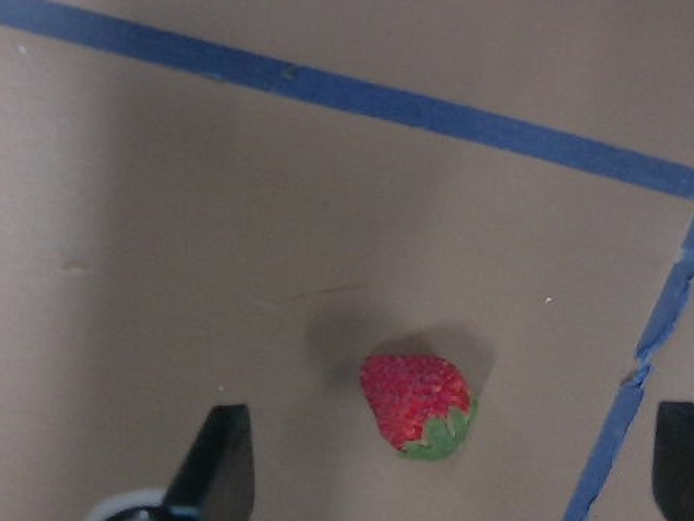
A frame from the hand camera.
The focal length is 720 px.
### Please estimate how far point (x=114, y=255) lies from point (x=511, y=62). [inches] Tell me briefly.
The Euclidean distance from point (x=114, y=255) to point (x=511, y=62) measures 5.2 inches.

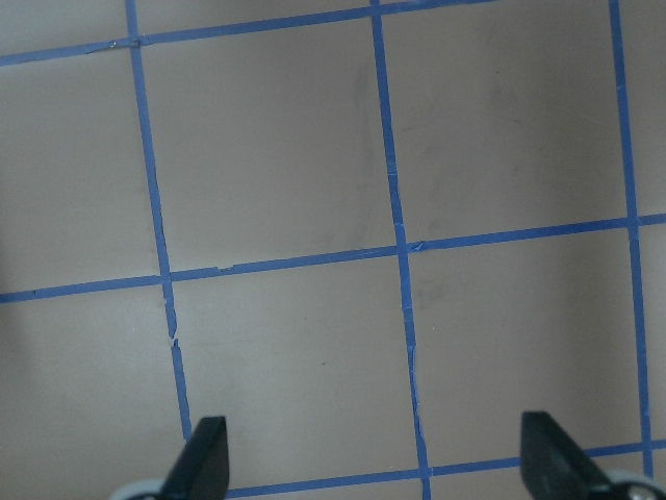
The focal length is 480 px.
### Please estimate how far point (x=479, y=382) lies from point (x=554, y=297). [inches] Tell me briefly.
The Euclidean distance from point (x=479, y=382) to point (x=554, y=297) measures 4.6 inches.

